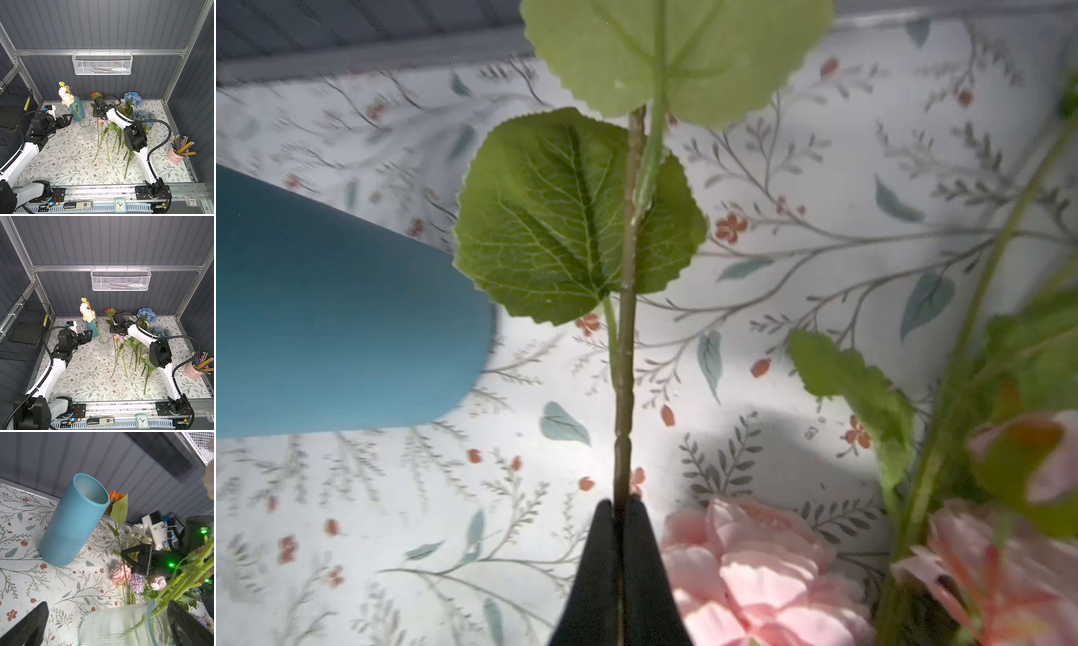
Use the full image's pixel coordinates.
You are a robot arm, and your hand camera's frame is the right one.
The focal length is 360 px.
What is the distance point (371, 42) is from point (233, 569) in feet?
1.308

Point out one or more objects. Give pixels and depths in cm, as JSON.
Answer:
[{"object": "pink blooms", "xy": [756, 570], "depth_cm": 12.4}]

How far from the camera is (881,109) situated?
18.5cm

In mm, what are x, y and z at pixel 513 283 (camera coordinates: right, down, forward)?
(-34, -9, 89)

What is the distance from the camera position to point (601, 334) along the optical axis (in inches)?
7.85

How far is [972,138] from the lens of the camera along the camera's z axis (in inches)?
6.87

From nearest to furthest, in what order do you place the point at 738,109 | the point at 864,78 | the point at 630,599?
the point at 630,599
the point at 738,109
the point at 864,78

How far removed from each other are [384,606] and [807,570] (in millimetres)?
230

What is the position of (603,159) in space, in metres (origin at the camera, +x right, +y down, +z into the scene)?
(-0.011, -0.039, 0.090)

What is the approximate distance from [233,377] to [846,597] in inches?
8.00

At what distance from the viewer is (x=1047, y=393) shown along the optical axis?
12.5cm

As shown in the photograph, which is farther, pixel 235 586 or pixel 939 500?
pixel 235 586

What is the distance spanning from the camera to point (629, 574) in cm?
6.9

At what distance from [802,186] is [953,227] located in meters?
0.066

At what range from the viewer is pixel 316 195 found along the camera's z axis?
266mm

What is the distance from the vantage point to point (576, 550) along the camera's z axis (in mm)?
184

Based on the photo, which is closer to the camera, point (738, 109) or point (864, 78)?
point (738, 109)

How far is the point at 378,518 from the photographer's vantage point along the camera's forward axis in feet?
0.693
